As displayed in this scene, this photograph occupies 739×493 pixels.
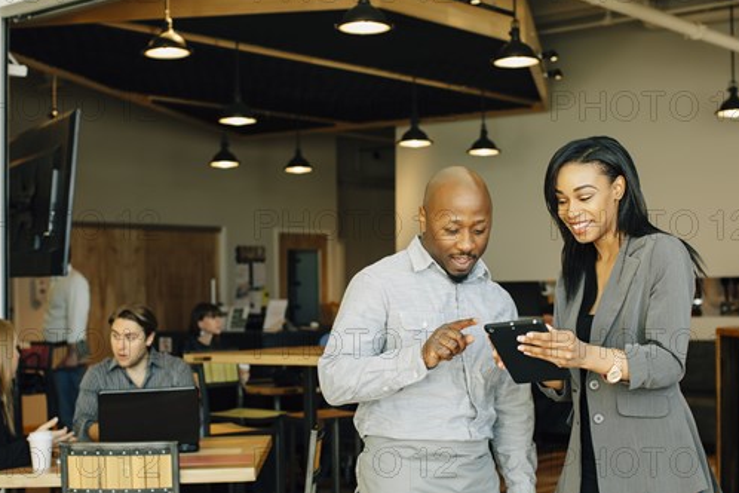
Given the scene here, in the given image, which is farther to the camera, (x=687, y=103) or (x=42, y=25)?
(x=687, y=103)

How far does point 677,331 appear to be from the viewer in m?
2.22

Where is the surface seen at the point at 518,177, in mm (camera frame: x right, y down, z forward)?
(1566, -724, 10826)

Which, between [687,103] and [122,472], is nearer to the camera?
[122,472]

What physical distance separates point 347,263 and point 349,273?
21 cm

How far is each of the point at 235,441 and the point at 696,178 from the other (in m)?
6.83

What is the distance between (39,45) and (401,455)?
6.74 m

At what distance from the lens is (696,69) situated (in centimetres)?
980

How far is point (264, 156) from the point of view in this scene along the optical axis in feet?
45.8

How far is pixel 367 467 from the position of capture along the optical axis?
7.64 ft

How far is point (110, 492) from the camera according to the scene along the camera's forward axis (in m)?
3.63

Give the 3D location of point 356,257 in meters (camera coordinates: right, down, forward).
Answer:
(-0.19, 0.17, 16.00)

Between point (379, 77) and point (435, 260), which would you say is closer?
point (435, 260)

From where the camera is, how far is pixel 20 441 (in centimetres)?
407

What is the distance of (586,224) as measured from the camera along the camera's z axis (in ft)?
7.57

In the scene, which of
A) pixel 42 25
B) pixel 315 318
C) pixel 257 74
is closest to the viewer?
pixel 42 25

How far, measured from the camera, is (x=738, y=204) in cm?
963

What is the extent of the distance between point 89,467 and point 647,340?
85.9 inches

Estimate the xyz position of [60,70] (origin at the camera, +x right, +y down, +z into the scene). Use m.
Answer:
(-2.69, -1.53, 9.11)

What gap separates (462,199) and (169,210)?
1073cm

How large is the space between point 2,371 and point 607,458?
2796 millimetres

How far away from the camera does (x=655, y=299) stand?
2243 millimetres

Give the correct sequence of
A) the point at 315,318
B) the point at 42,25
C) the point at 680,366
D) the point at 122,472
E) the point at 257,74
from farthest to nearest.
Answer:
the point at 315,318 → the point at 257,74 → the point at 42,25 → the point at 122,472 → the point at 680,366
